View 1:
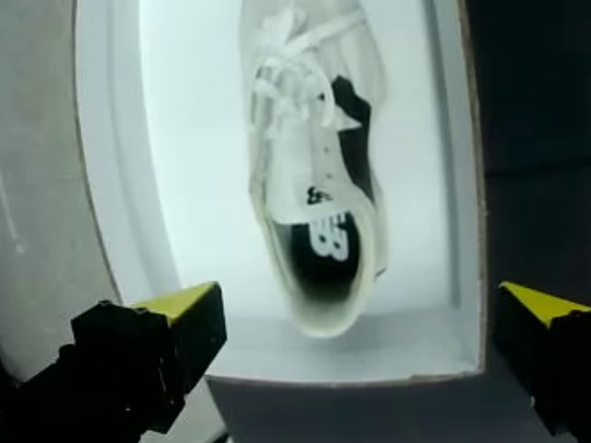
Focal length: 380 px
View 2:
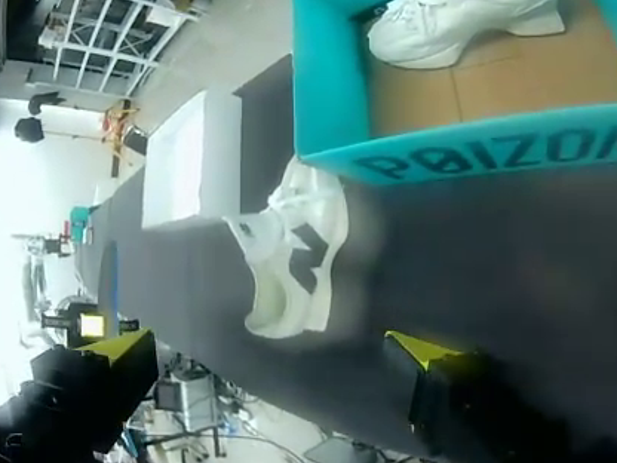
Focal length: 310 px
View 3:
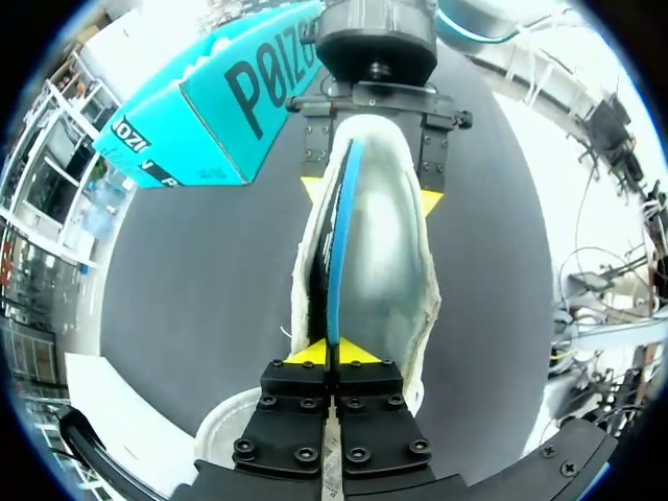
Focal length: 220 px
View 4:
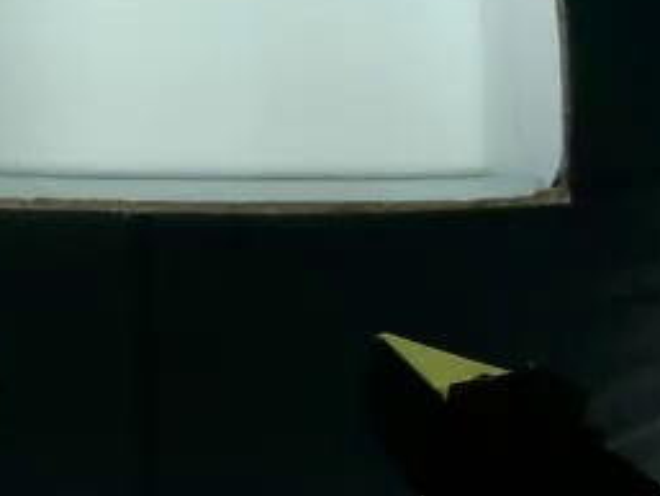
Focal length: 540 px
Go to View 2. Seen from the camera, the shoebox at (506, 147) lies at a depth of two hundred thirty millimetres.
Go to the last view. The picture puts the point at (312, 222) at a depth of three hundred sixty-three millimetres.
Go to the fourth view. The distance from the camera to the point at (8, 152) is two hundred ninety-eight millimetres.
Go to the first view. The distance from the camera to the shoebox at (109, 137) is three hundred one millimetres.
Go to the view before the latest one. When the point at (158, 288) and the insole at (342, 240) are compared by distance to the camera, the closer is the insole at (342, 240).
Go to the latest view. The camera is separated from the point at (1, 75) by two hundred eighty-seven millimetres.
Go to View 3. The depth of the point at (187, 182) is two hundred fifty-two millimetres.
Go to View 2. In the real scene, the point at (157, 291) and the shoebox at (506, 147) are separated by one thousand seventy-five millimetres, point to point.
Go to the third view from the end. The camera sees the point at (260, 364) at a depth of five hundred ninety-five millimetres.
